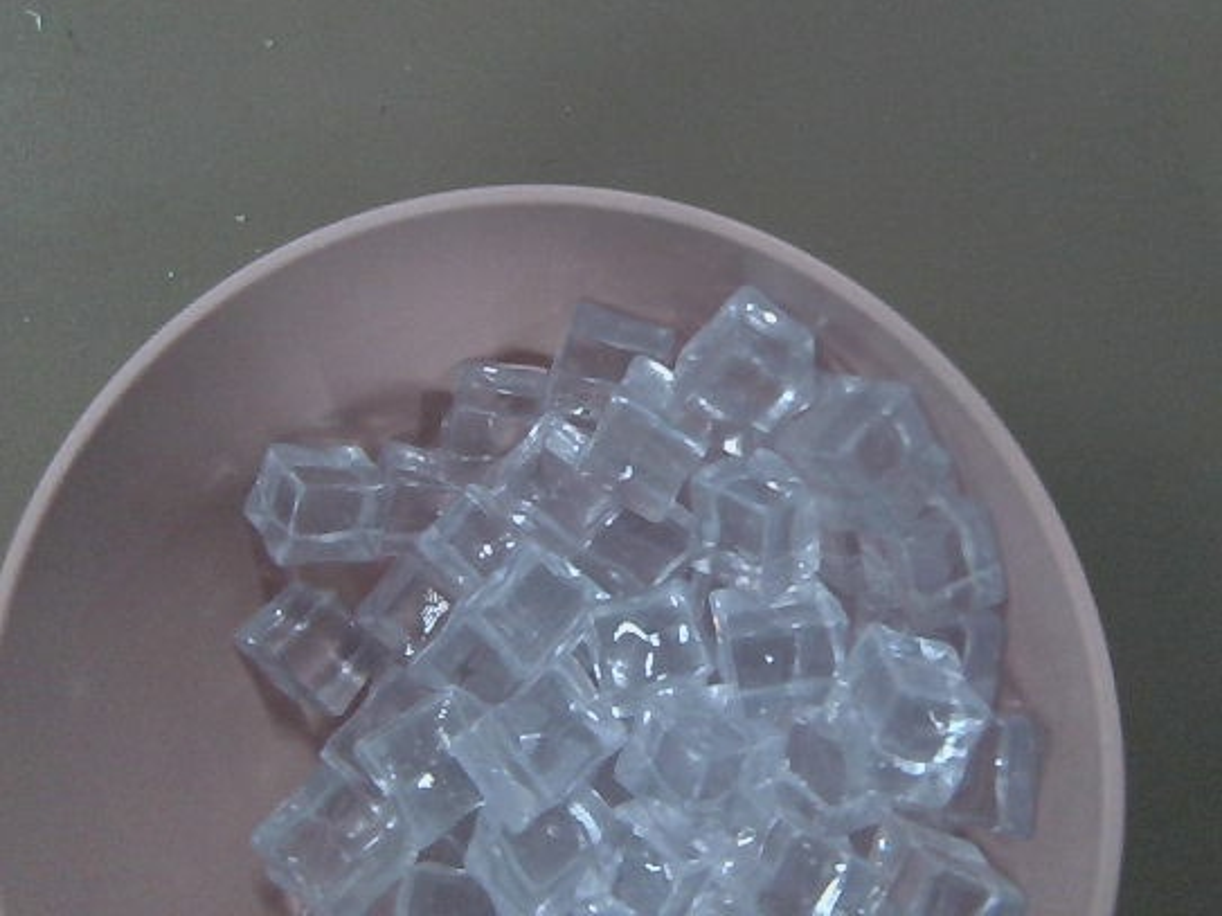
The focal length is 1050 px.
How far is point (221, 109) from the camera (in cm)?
29.1
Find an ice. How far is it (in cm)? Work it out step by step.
Location: (302, 640)
Endpoints: (267, 604), (356, 693)
Apparent span = √((356 − 267)² + (693 − 604)²) = 126 px
Actual span ≈ 2.8 cm
Depth = focal length × actual span ÷ apparent span = 1050 × 2.8 ÷ 126 = 23.3 cm
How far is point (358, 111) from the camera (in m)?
0.29
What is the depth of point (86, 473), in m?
0.19
